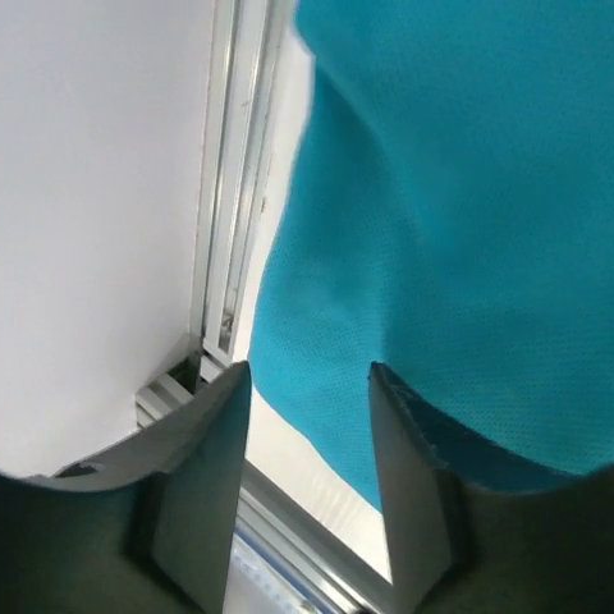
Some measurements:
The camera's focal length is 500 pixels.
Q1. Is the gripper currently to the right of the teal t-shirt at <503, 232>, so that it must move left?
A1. no

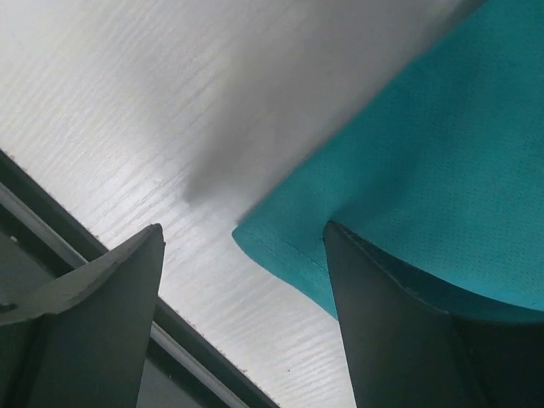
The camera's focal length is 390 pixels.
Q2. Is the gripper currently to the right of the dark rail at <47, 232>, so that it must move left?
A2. yes

